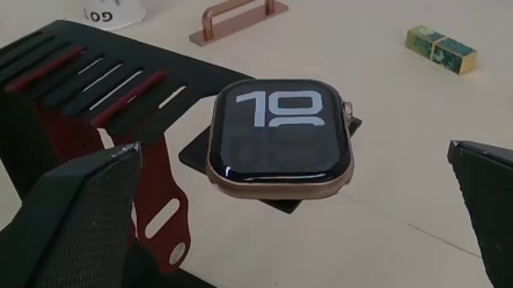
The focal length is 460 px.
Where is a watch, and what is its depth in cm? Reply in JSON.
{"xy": [278, 146], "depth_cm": 9.8}
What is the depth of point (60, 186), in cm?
7.4
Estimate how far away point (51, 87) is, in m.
0.159
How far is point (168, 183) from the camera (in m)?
0.157
